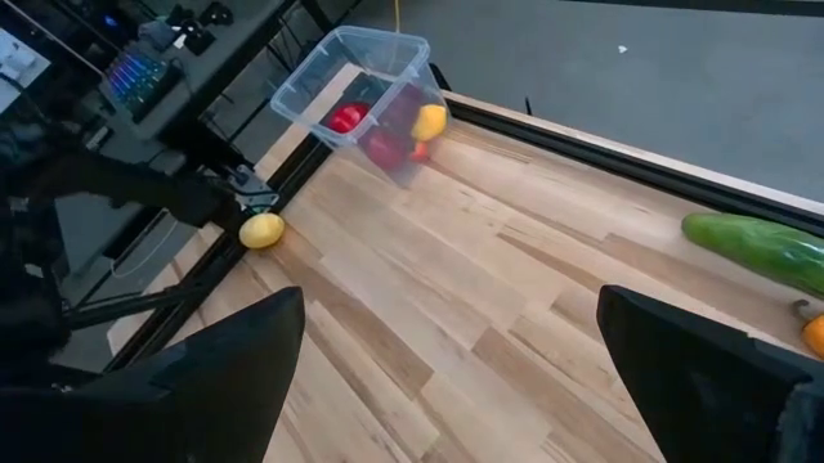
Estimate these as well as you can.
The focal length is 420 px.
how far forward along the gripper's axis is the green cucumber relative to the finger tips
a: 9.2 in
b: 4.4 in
a
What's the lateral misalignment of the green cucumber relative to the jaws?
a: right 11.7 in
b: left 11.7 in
a
